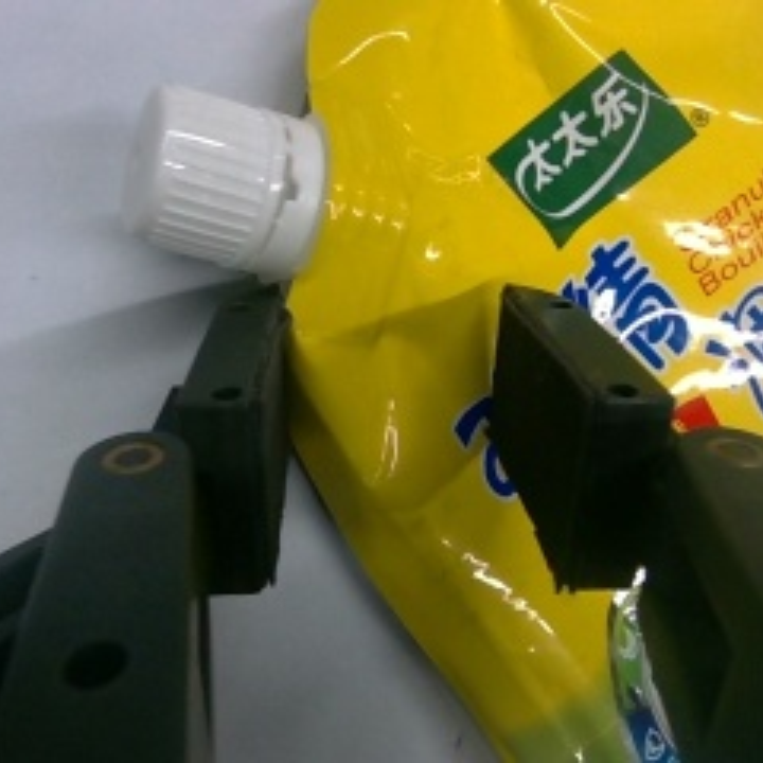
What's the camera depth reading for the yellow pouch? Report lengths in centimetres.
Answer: 11.3 centimeters.
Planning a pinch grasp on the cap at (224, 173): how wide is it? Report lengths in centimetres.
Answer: 2.4 centimeters.
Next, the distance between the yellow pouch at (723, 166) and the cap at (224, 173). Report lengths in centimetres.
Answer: 8.3 centimeters.
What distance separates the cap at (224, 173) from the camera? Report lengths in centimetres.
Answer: 8.3 centimeters.
